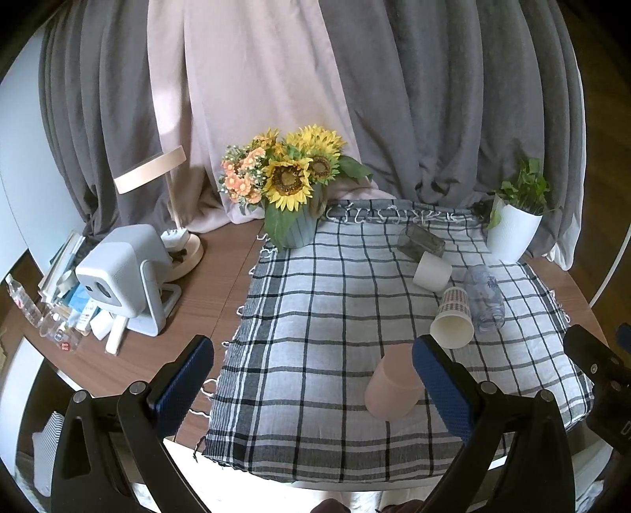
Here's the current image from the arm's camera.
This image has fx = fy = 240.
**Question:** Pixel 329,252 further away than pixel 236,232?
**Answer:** No.

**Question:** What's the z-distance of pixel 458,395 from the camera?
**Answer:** 6.3cm.

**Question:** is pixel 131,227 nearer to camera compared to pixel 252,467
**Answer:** No.

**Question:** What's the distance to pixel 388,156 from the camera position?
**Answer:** 56.5cm.

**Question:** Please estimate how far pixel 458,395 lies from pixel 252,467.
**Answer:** 30.5cm.

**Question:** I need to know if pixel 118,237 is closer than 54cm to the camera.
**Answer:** Yes.

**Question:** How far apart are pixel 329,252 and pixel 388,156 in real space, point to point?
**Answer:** 30.1cm.

